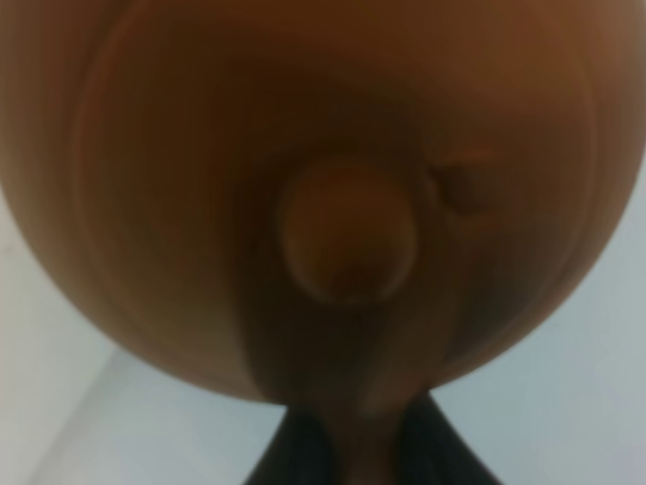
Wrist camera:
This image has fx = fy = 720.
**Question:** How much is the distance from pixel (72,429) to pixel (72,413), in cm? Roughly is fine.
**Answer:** 2 cm

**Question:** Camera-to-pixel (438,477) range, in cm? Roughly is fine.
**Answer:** 9 cm

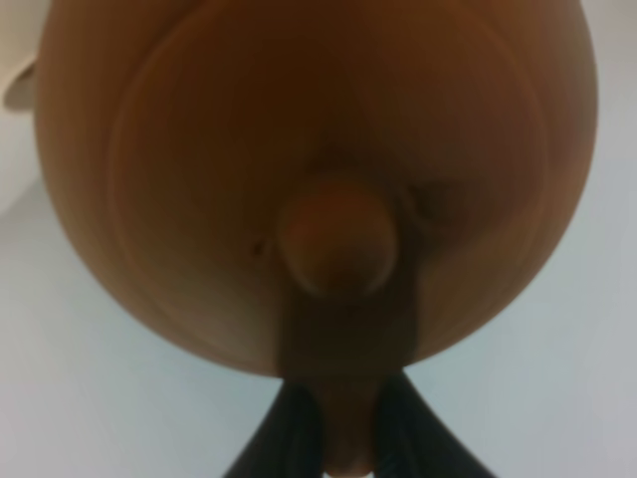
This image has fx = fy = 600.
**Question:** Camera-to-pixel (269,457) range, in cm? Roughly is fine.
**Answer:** 8 cm

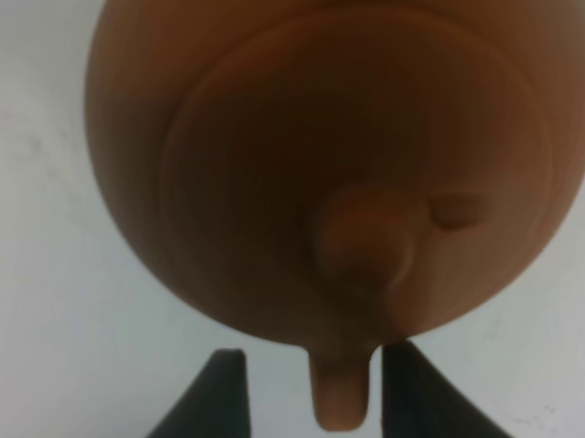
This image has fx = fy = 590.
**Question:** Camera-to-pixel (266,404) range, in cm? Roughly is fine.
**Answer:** 20 cm

